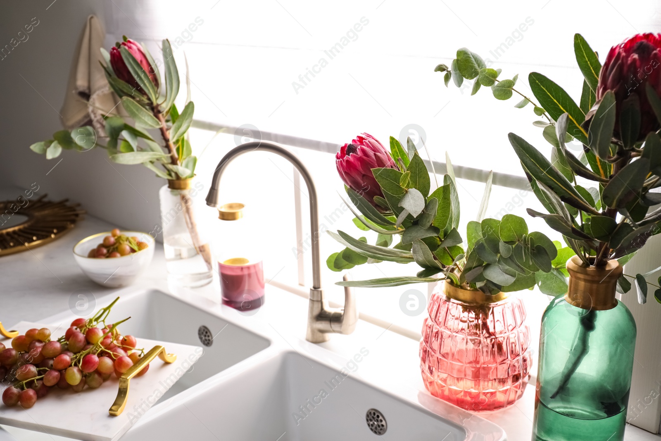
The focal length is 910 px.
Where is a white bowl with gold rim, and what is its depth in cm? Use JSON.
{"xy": [114, 264], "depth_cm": 181.6}
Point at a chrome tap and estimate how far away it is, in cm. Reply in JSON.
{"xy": [317, 299], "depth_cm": 160.2}
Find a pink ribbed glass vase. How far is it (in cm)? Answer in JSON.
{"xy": [475, 348], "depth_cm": 137.5}
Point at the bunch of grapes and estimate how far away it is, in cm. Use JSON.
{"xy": [117, 246], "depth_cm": 184.4}
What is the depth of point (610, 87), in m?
1.05
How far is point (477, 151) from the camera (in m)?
1.48
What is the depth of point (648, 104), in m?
1.05
